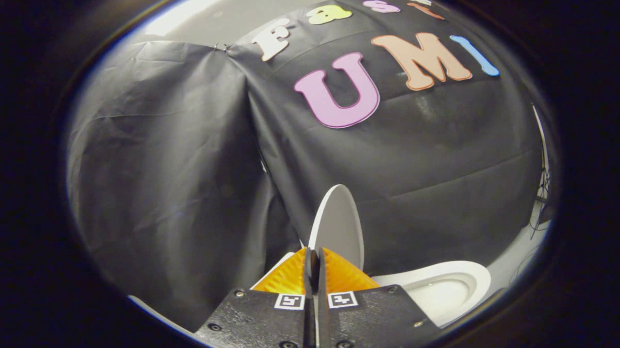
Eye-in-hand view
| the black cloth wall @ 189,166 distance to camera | 39 centimetres |
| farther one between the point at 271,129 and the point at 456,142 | The point at 271,129 |
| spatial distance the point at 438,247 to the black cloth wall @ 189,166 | 89 centimetres |
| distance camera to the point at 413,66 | 36 centimetres |
